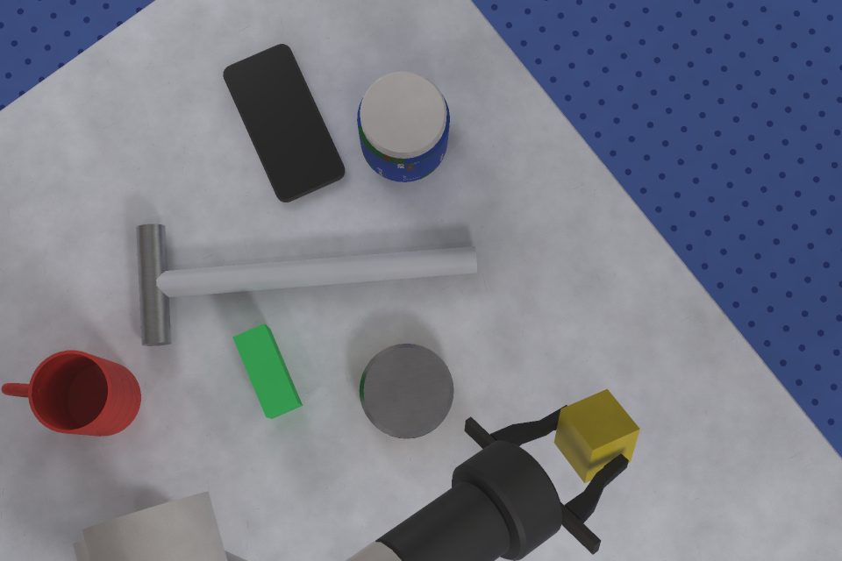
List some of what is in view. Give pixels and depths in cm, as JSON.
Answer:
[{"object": "block", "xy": [267, 371], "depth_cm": 108.5}, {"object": "mug", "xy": [81, 394], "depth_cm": 112.4}]

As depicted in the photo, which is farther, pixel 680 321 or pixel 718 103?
pixel 718 103

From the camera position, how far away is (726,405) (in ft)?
3.708

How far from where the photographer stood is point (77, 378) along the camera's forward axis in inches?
44.33

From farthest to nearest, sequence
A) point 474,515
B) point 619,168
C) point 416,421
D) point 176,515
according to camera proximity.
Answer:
1. point 619,168
2. point 416,421
3. point 474,515
4. point 176,515

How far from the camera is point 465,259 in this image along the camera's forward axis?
3.684ft

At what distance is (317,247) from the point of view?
45.25 inches

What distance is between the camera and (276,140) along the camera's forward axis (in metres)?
1.156

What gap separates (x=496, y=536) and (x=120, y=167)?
0.560 m

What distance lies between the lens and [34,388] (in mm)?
1024

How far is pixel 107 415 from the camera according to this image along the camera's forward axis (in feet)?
3.371

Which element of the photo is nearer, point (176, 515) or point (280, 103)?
point (176, 515)

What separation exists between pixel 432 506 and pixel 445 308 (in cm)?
35.3

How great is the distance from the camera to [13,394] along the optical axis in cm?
106.9

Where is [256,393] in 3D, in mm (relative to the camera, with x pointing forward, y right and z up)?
(1082, -145, -100)

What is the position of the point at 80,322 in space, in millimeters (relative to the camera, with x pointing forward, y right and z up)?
(1138, -317, -39)

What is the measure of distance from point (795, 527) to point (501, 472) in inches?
16.84

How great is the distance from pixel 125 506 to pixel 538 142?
512mm
